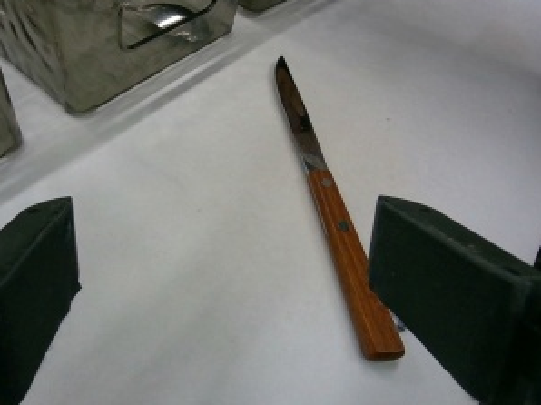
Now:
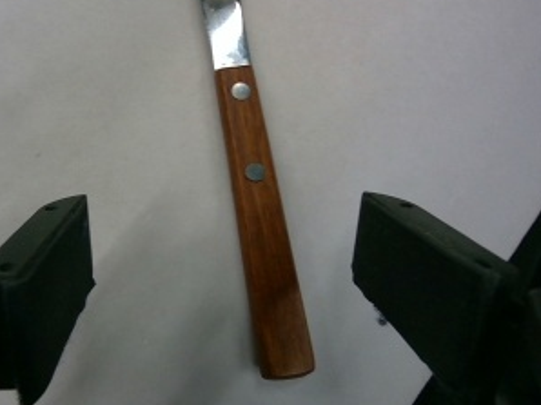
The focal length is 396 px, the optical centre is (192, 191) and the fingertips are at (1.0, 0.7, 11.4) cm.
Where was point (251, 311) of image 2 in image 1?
[348, 308]
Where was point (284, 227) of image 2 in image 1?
[365, 258]
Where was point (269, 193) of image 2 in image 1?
[353, 237]
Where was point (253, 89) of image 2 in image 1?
[333, 182]
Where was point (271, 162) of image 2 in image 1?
[351, 221]
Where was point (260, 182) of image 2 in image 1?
[346, 231]
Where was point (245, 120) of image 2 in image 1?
[332, 197]
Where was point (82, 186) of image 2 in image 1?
[228, 231]
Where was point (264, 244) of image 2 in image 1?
[356, 267]
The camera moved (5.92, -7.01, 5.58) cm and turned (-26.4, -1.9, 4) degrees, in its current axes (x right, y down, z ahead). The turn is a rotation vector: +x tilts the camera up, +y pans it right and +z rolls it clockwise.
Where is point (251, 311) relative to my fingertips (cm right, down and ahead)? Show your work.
In image 1: (348, 308)
Lens distortion: small
With the camera's turn undone = (348, 308) rotated by (26.4, 1.9, -4) degrees = (361, 110)
Parallax in y = 110 - 311 = -201 px
Pixels from centre = 110 - 191 = -81 px
Depth = (focal length * move down - pixels from centre * move ahead) / parallax = (396 * (-7.01) - (-81) * 5.58) / (-201) = (-2775.96 - (-451.98)) / (-201) = -2323.98 / (-201) = 11.6 cm
Right of the camera = (x - centre x) * depth / focal length = (251 - 192) * 11.6 / 396 = 1.7 cm
Down from the camera = (y - centre y) * depth / focal length = (311 - 191) * 11.6 / 396 = 3.5 cm
From the fingertips = (right, down, depth) - fingertips = (1.7, 3.5, 11.6) - (1.0, 0.7, 11.4) = (0.7, 2.8, 0.2) cm
Between the fingers? no
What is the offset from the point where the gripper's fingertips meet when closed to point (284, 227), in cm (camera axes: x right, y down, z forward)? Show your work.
In image 1: (365, 258)
Lens distortion: small
With the camera's turn undone = (365, 258) rotated by (26.4, 1.9, -4) degrees = (386, 57)
Parallax in y = 57 - 227 = -170 px
Pixels from centre = 57 - 191 = -134 px
Depth = (focal length * move down - pixels from centre * move ahead) / parallax = (396 * (-7.01) - (-134) * 5.58) / (-170) = (-2775.96 - (-747.72)) / (-170) = -2028.24 / (-170) = 11.9 cm
Right of the camera = (x - centre x) * depth / focal length = (284 - 192) * 11.9 / 396 = 2.8 cm
Down from the camera = (y - centre y) * depth / focal length = (227 - 191) * 11.9 / 396 = 1.1 cm
From the fingertips = (right, down, depth) - fingertips = (2.8, 1.1, 11.9) - (1.0, 0.7, 11.4) = (1.8, 0.4, 0.5) cm
Between the fingers? yes
